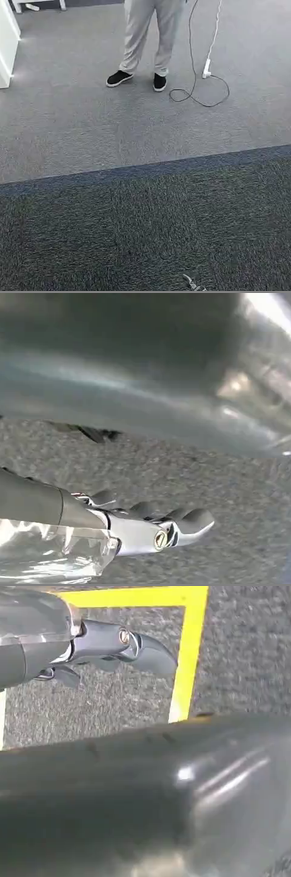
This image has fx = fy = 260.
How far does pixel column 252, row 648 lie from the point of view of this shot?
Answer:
I'd say 0.544 metres.
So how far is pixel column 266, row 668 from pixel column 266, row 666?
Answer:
Around 0.004 metres, point to point.
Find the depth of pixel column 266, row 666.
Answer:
Roughly 0.540 metres from the viewpoint.
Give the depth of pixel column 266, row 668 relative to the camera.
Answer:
Approximately 0.542 metres.
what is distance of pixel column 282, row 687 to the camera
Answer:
Somewhere near 0.539 metres.
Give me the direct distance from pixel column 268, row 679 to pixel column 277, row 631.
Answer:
It's about 0.088 metres.
